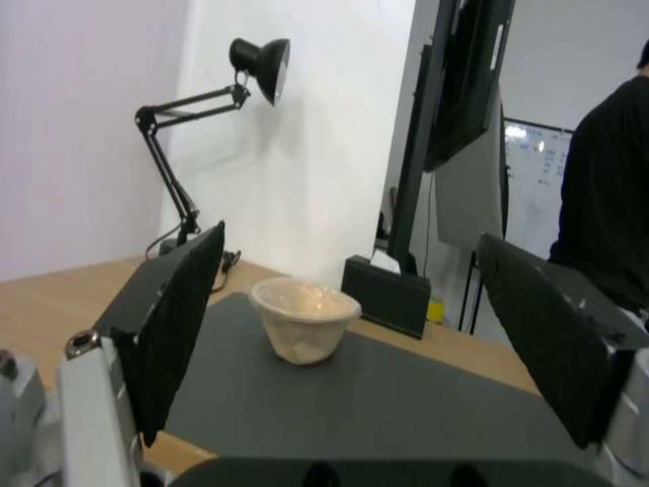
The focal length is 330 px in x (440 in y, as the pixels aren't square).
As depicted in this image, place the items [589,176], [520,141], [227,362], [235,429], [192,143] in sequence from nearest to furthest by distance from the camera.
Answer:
[235,429]
[227,362]
[192,143]
[589,176]
[520,141]

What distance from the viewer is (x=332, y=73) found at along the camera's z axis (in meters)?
0.940

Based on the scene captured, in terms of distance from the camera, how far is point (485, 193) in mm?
1818

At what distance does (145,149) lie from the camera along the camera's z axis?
3.204 feet

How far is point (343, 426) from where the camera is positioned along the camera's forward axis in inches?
15.28

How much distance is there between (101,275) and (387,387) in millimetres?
529

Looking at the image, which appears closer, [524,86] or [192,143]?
[192,143]

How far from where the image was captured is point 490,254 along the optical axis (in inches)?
4.74

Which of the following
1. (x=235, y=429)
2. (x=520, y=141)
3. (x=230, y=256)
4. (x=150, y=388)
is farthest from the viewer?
(x=520, y=141)

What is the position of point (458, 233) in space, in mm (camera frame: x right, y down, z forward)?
(850, -53, 2061)

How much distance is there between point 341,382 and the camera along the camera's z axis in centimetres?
47.5

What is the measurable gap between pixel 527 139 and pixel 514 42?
0.647 meters

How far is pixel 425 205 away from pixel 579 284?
3.010 m

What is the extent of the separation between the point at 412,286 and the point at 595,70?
283.8 centimetres

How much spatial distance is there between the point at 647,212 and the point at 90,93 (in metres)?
1.695

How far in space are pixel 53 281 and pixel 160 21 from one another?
66.7 cm

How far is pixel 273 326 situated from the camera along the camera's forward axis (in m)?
0.459

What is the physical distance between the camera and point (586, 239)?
1.203 metres

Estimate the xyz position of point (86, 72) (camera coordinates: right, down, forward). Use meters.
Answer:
(-0.572, -0.311, 0.793)

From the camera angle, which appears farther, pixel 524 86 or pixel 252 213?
pixel 524 86

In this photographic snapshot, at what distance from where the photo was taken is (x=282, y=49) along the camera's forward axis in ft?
2.553

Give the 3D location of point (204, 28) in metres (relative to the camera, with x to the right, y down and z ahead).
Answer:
(-0.363, -0.499, 1.011)
